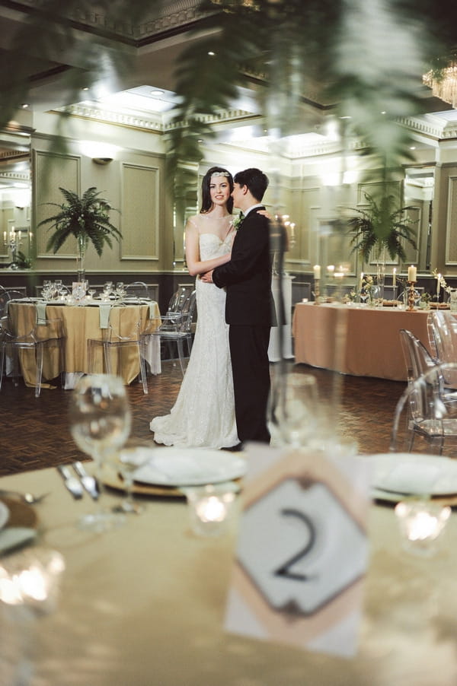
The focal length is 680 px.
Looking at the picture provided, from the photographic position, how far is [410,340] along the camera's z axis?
337cm

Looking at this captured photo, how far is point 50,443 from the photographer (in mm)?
4254

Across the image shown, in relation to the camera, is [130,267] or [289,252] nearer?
[289,252]

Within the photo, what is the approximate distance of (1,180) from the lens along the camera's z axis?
23.6 feet

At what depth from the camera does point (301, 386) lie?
86 cm

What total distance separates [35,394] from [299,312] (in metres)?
5.29

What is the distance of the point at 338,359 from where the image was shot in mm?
715

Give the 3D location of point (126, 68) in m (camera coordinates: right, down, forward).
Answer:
(-0.08, -0.21, 0.51)

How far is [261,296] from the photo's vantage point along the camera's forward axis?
11.3ft

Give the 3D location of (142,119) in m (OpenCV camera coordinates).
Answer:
(-0.08, -0.20, 0.59)

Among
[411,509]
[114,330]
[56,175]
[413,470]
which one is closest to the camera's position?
[56,175]

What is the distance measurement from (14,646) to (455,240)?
9.71m

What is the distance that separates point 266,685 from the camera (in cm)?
55

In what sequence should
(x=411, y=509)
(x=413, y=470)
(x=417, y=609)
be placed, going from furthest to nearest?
(x=413, y=470) > (x=411, y=509) > (x=417, y=609)

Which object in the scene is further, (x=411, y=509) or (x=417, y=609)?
(x=411, y=509)

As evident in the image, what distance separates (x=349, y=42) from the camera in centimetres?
50

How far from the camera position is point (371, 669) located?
572 mm

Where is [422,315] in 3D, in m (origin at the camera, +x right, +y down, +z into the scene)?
(1.80, -0.26, 6.29)

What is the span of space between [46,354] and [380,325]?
3181 mm

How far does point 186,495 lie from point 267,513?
0.29 m

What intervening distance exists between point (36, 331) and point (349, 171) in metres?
5.77

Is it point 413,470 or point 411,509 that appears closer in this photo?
point 411,509

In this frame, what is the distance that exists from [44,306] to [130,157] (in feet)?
17.9
